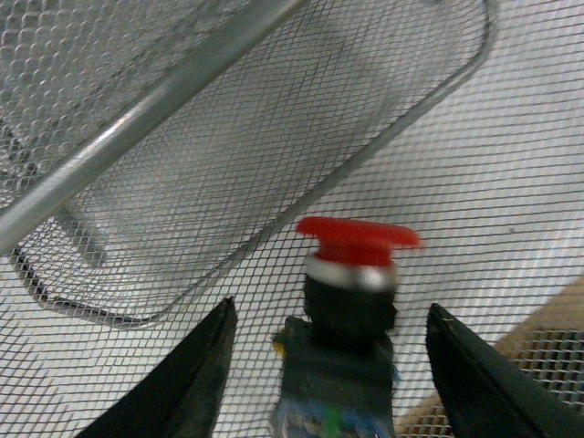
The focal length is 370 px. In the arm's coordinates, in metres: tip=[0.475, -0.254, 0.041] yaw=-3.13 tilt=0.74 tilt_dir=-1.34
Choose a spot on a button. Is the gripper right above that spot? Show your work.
Button: at (349, 302)
Spot straight below the gripper: (324, 300)
Gap right in the picture ≈ 0.007 m
Gap up in the picture ≈ 0.000 m
Picture right, in the arm's axes = (cos(yaw), sin(yaw)) = (cos(-3.13), sin(-3.13)) = (-1.000, -0.012)
Picture up, in the arm's axes = (-sin(yaw), cos(yaw)) = (0.012, -1.000)
Move = gap right × picture right + gap up × picture up = 0.007 × (-1.000, -0.012) + 0.000 × (0.012, -1.000) = (-0.007, 0.000) m
New position = tip + move = (0.475, -0.254) + (-0.007, 0.000) = (0.468, -0.254) m
Length of the move = √((-0.007)² + 0.000²) = 0.007 m
Lined up (within 0.02 m)? 0.007 < 0.02, so yes
